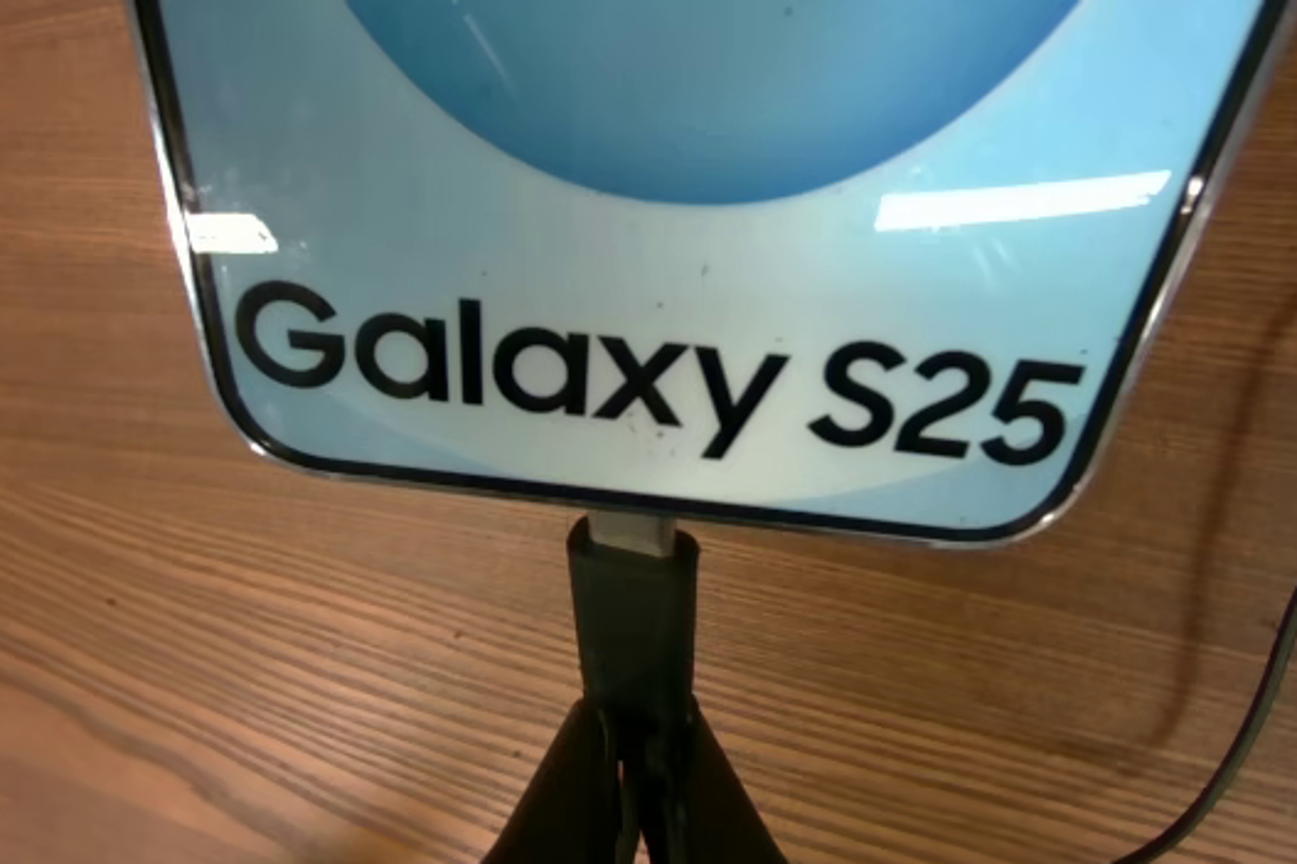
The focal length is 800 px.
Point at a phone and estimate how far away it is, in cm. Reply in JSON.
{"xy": [724, 259], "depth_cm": 5.6}
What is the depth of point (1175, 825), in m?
0.244
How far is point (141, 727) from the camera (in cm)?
39.1
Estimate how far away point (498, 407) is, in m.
0.062
